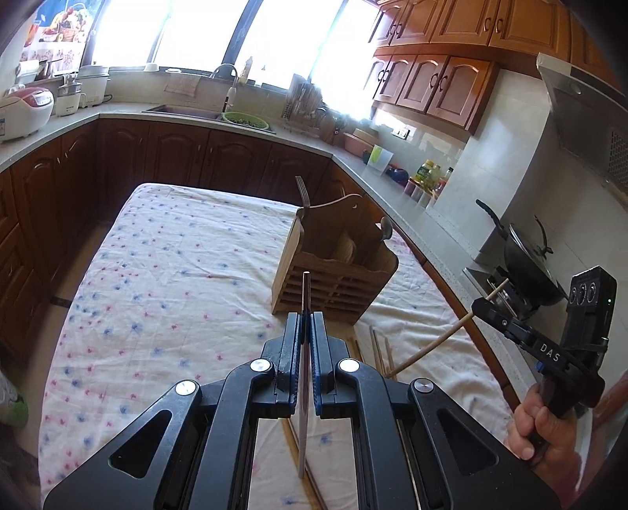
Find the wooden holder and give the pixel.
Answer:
(334,271)

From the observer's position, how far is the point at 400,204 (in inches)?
36.94

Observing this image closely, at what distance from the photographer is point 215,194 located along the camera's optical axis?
21.54 inches

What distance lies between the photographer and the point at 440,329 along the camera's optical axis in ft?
1.471

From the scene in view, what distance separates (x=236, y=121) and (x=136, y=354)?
1.411 m

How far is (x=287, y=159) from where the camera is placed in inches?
50.99

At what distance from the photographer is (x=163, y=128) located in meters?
0.987

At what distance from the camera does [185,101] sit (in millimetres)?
1306

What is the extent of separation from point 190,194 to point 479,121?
3.815ft

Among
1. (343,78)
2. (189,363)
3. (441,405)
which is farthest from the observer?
(343,78)

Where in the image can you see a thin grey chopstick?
(304, 298)

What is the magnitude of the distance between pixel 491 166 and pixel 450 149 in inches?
19.97

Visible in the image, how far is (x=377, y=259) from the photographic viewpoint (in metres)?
0.349

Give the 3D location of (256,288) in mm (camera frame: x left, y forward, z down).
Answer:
(72, 372, 48)

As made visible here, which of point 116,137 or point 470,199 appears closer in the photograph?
point 470,199

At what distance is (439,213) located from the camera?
3.211ft

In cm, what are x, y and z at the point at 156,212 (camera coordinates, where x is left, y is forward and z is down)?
(29.6, 42.6, -9.2)

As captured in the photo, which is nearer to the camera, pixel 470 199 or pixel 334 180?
pixel 470 199

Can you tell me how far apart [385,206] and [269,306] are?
685 millimetres
